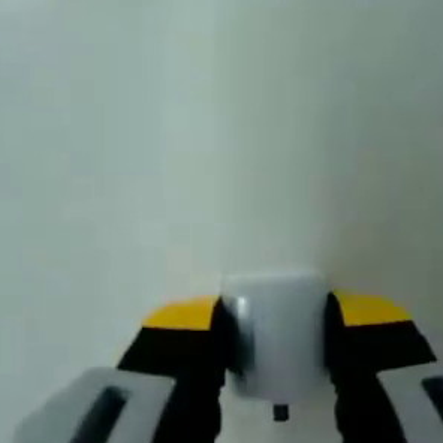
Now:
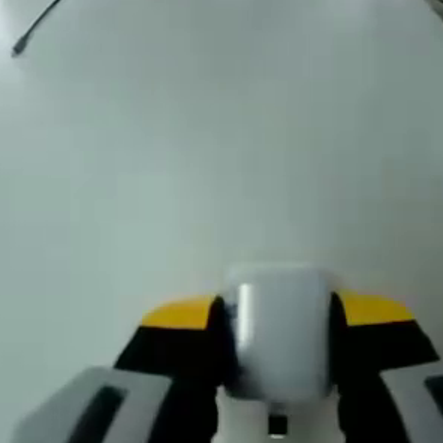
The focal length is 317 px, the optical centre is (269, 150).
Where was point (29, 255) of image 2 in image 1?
[140, 223]
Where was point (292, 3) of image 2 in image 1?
out of view
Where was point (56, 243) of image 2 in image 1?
[180, 209]
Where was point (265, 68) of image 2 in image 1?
[407, 23]
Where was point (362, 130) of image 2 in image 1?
out of view
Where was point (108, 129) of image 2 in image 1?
[235, 69]
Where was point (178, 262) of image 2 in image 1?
[340, 234]
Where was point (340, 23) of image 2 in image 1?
out of view
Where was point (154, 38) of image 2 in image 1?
out of view
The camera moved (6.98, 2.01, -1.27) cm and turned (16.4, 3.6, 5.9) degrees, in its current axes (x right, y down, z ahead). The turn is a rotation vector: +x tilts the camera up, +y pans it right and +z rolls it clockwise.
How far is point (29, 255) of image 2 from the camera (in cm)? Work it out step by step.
In image 1: (140, 223)
Lens distortion: too large to triangulate
Depth ≈ 13.0 cm
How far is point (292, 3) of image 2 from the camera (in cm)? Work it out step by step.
In image 1: out of view, so can't triangulate
Depth ≈ 24.9 cm
